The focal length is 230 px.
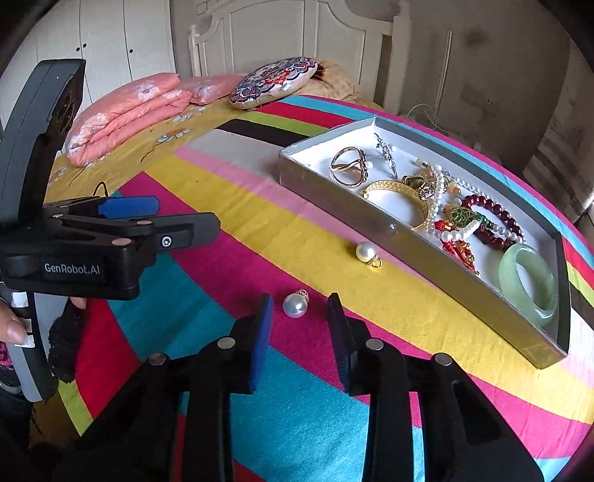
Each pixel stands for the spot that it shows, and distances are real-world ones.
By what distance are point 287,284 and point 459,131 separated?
106.7 centimetres

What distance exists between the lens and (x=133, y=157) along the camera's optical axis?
2.049 ft

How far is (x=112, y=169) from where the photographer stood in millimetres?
585

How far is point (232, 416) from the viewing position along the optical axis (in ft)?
0.293

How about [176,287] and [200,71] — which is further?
[200,71]

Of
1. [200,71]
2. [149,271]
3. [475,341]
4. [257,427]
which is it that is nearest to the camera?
[257,427]

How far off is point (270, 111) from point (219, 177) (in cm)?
21.7

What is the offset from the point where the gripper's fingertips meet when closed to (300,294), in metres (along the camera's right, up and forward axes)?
(0.000, 0.009, 0.001)

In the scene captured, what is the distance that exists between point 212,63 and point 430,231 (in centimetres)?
180.9

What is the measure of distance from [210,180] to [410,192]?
194 millimetres

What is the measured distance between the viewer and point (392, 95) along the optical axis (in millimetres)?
788

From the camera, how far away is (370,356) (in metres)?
0.067

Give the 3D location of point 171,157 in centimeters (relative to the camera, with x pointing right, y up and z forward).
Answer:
(-17.0, 11.7, 25.6)

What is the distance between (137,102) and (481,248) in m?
1.263

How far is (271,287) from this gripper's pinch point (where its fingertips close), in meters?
0.023

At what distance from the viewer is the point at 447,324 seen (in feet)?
0.390

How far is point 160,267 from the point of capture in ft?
0.485

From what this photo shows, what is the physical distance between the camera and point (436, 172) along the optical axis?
0.189 meters

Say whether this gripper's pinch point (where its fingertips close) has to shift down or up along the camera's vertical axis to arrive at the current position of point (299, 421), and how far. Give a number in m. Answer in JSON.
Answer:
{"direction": "down", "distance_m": 0.051}

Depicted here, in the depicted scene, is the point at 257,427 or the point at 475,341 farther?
the point at 475,341

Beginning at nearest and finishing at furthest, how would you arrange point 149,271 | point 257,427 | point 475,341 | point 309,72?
point 257,427 < point 475,341 < point 149,271 < point 309,72

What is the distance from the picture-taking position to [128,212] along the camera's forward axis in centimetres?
15.8

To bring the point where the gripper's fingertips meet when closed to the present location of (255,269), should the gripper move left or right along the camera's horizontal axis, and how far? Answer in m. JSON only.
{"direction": "left", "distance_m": 0.029}

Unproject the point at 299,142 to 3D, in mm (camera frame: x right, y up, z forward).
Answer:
(1, 92, 192)

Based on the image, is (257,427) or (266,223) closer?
(257,427)

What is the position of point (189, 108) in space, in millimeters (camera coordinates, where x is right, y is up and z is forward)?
(-559, 700, 922)

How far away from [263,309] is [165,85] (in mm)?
1248
